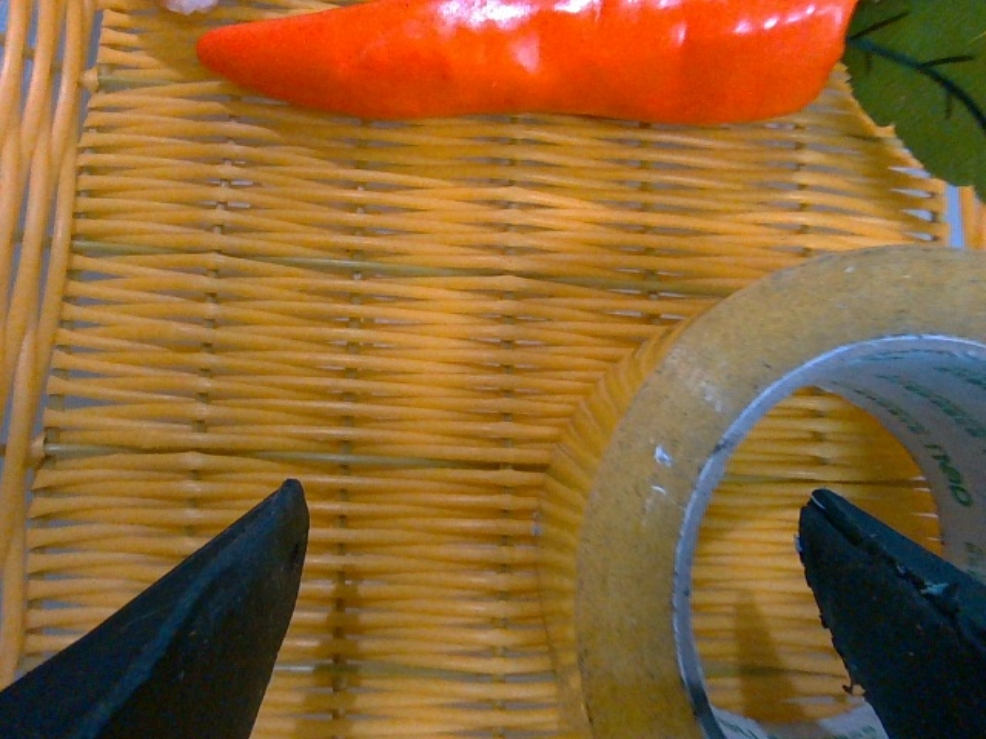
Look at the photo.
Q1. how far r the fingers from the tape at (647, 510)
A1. 2.0cm

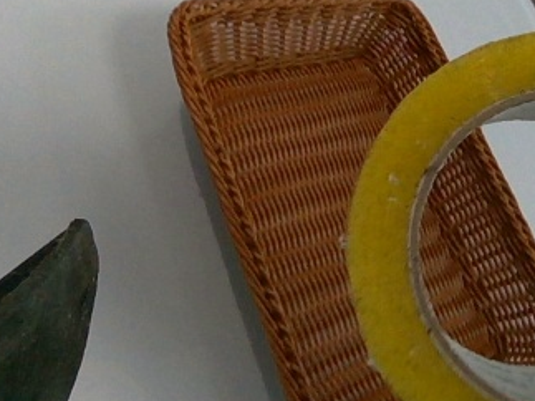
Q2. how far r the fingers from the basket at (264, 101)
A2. 42.0cm

